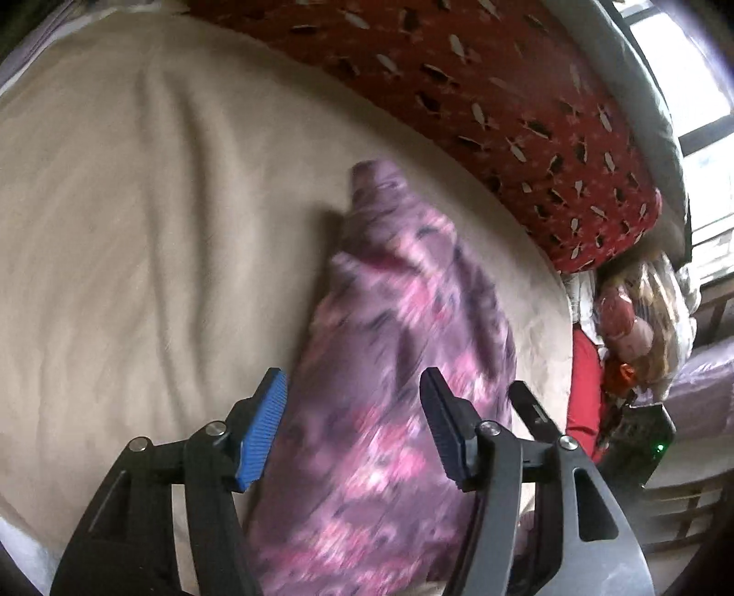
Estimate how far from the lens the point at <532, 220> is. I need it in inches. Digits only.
17.8
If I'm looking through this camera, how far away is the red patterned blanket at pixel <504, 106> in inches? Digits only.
11.3
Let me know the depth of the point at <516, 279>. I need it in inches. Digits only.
15.1
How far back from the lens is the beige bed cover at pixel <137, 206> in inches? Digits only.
5.5
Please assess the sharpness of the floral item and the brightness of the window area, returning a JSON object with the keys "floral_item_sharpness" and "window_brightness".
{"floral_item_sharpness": "blurry", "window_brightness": "very bright"}
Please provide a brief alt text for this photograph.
Gripper above purple floral cloth on a bed
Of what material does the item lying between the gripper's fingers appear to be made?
Soft woven fabric
